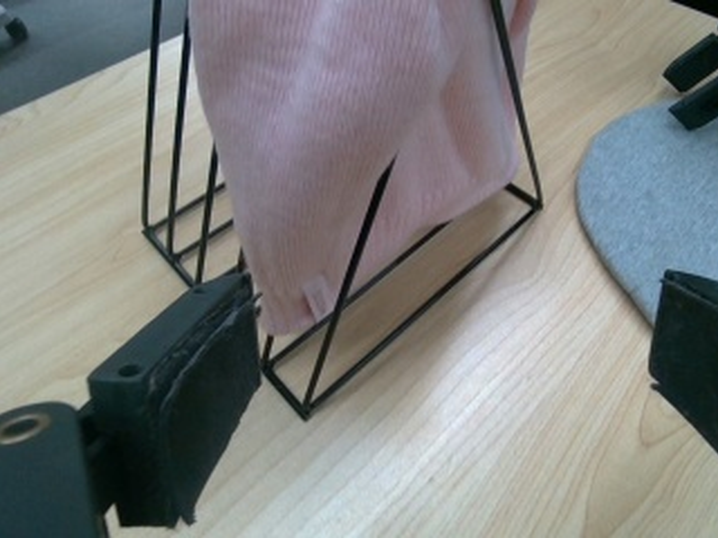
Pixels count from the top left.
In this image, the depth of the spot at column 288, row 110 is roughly 137 mm.
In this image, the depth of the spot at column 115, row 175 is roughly 342 mm.
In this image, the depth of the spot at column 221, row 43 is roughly 135 mm.
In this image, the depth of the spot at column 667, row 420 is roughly 220 mm.
